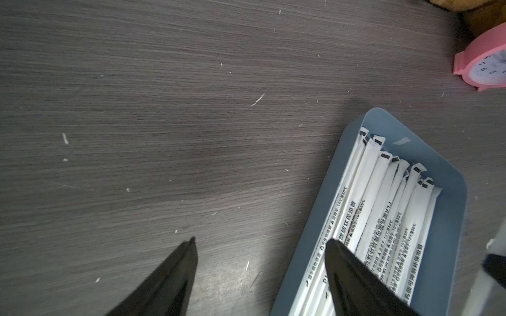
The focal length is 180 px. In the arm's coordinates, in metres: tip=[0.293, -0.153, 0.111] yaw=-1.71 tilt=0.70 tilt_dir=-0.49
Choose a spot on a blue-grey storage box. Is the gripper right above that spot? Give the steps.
Blue-grey storage box: at (433, 287)
Where the gripper would land: (230, 221)
Error right in the picture: about 0.245 m
Error up in the picture: about -0.081 m
Picture right, in the arm's axes = (cos(yaw), sin(yaw)) = (cos(-1.71), sin(-1.71)) = (-0.139, -0.990)
Picture up, in the arm's axes = (-sin(yaw), cos(yaw)) = (0.990, -0.139)
Move = error right * picture right + error up * picture up = 0.245 * (-0.139, -0.990) + (-0.081) * (0.990, -0.139) = (-0.114, -0.231) m
New position = tip + move = (0.293, -0.153) + (-0.114, -0.231) = (0.179, -0.384) m
Distance to move = sqrt((-0.114)^2 + (-0.231)^2) = 0.258 m
Lined up (within 0.02 m)? 0.258 >= 0.02, so no
